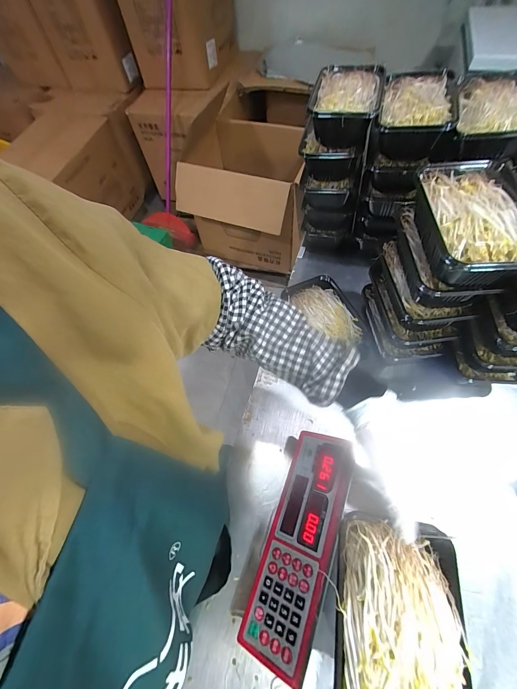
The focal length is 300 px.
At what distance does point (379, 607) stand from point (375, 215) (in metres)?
0.65

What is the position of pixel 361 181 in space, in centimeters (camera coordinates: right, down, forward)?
(20.1, -31.6, 58.0)

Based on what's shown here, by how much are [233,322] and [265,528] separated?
37.3 cm

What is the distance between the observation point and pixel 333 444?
492 millimetres

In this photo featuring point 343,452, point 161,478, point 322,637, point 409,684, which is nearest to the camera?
point 161,478

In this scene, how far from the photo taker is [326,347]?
0.31 metres

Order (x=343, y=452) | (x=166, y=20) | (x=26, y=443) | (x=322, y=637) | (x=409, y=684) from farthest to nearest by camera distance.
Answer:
(x=166, y=20), (x=343, y=452), (x=322, y=637), (x=409, y=684), (x=26, y=443)

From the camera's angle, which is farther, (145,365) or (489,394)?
(489,394)

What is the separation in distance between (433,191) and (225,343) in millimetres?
334

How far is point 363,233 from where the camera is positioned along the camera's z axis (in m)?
0.70

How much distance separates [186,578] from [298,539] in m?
0.24

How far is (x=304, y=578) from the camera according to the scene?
1.327 feet

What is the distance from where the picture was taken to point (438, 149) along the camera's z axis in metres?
0.47

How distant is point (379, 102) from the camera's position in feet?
1.70

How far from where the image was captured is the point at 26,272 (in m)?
0.14

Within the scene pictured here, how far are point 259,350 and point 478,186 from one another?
1.153ft

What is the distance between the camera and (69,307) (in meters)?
0.16

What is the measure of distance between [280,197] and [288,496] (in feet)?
3.51

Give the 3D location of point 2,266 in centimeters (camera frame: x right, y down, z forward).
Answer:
(-11.8, -3.6, 13.8)

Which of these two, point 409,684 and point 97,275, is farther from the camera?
point 409,684

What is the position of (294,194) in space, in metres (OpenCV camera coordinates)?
(0.136, -0.571, 1.135)

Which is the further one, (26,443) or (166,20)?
(166,20)

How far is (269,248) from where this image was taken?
1.49 m
